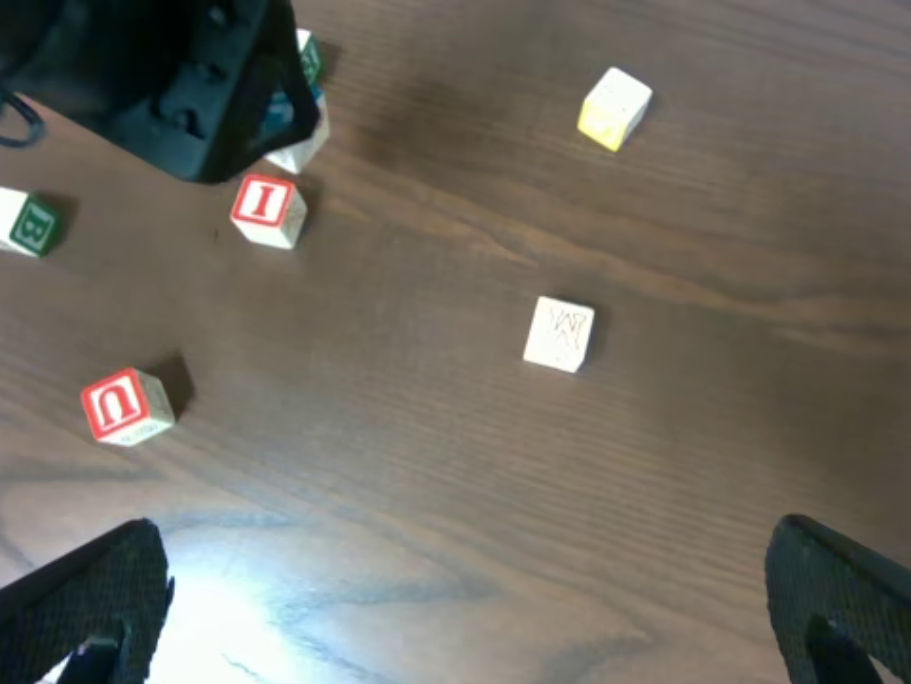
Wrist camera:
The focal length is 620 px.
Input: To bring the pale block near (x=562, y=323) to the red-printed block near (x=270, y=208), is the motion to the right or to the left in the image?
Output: Left
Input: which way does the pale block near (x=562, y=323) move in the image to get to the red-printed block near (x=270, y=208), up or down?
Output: Up
